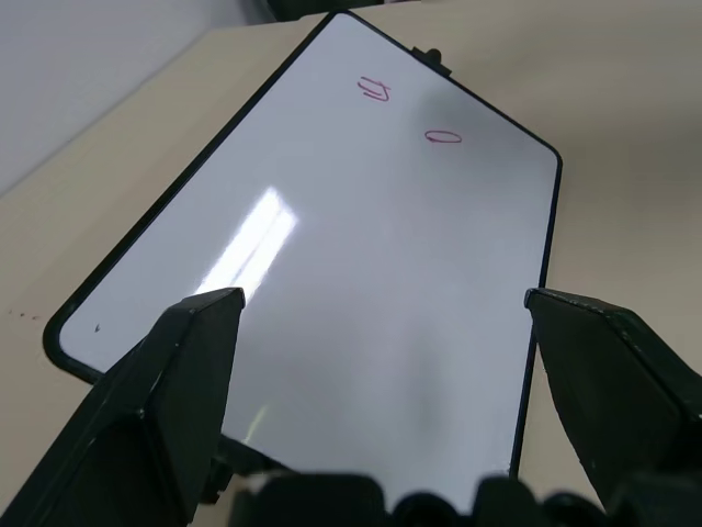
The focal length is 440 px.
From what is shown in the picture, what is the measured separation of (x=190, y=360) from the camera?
0.225 ft

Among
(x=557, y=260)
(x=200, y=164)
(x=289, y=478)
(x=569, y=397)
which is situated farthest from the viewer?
(x=557, y=260)

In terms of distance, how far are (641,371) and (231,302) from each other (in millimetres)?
79

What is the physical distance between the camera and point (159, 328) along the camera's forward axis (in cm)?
7.2

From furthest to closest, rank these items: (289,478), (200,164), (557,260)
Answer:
(557,260)
(200,164)
(289,478)

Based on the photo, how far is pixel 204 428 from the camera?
0.079 meters

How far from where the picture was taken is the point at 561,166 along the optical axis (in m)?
0.308

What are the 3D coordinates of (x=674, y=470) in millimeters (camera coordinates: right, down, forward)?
(46, 29, 61)

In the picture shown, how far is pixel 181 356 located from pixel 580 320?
7.1 cm

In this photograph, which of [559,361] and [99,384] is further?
[559,361]

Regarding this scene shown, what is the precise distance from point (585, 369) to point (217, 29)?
0.838 metres

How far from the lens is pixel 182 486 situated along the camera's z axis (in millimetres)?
69

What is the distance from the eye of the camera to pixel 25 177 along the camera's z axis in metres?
0.549

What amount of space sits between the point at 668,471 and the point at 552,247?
0.221 meters

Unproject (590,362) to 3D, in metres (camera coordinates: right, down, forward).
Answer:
(0.043, 0.018, 0.077)

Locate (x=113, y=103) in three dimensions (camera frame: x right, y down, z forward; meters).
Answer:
(-0.349, -0.238, 0.626)

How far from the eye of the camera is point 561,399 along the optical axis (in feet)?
0.289

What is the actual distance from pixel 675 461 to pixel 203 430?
0.075m

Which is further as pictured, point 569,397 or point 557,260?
point 557,260

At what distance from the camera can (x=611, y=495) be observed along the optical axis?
0.230 feet

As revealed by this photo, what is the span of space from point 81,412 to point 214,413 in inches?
1.11

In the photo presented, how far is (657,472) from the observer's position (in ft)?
0.205

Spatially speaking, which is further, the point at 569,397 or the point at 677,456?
the point at 569,397
